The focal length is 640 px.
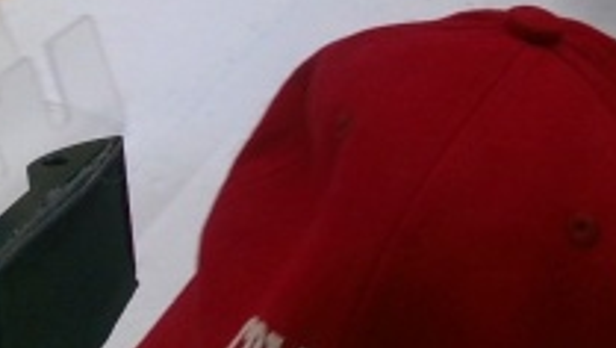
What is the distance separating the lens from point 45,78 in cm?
28.7

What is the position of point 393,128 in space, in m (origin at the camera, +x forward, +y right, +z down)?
(0.158, 0.021, -0.011)

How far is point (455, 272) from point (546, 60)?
71 mm

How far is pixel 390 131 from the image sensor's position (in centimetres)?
15.8

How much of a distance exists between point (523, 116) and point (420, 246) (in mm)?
43

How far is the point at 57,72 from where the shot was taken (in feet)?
0.929

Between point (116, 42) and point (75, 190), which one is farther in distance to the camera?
point (116, 42)

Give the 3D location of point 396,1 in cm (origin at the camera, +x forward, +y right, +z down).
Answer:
(41.1, 5.8, -11.3)

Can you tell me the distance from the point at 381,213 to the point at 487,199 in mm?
24

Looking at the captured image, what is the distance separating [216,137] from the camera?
326 millimetres

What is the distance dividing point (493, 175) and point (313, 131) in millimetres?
67

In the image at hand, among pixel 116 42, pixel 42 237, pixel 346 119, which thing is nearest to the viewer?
pixel 42 237

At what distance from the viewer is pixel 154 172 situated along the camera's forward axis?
31.0 centimetres

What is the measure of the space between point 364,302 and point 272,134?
0.315 ft

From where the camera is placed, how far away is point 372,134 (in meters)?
0.160

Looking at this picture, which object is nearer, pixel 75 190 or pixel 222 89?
pixel 75 190

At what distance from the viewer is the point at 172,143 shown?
1.065 ft

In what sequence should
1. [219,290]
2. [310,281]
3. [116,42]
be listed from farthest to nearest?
[116,42]
[219,290]
[310,281]

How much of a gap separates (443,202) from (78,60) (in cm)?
21.1

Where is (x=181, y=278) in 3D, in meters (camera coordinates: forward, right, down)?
(0.264, -0.051, 0.042)

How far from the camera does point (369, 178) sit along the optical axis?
152 millimetres

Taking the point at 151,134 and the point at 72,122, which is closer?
the point at 72,122

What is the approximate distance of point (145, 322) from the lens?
0.249 meters
